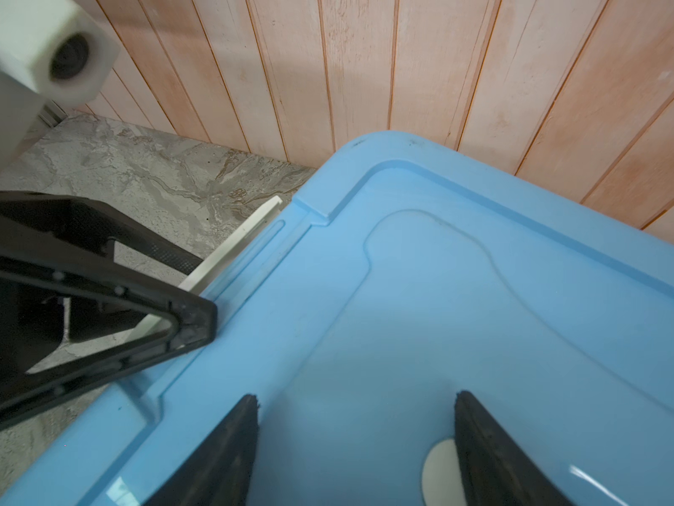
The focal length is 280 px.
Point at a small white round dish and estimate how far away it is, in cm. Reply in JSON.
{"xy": [438, 473], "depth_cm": 8.8}
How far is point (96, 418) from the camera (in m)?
0.097
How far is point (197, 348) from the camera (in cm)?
10.9
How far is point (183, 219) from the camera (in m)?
0.372
